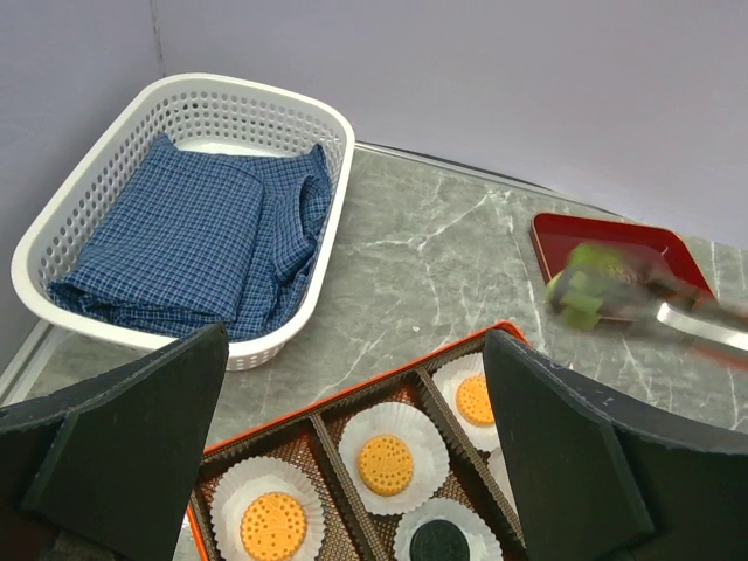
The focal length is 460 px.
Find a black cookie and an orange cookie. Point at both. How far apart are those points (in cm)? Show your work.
Black cookie: pixel (437, 540), depth ~ 35.7 cm
Orange cookie: pixel (274, 523), depth ~ 34.3 cm
Gap in the image plane ~ 12.7 cm
Depth gap = 35.7 - 34.3 = 1.4 cm
Distance = sqrt(gap in the image plane**2 + depth gap**2) = sqrt(12.7**2 + 1.4**2) = 12.8 cm
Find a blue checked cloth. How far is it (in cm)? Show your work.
Pixel: (208, 236)
Edge pixels: (96, 229), (318, 246)
Span in the image = sqrt((318 - 96)**2 + (246 - 229)**2) = 223 px
True span ~ 20.7 cm
Distance = focal length * true span / span in the image = 460 * 20.7 / 223 = 42.7 cm
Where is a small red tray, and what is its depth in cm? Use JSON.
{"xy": [556, 234], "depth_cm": 62.3}
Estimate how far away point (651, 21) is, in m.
0.497
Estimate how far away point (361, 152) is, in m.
0.644
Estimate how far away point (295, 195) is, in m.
0.466
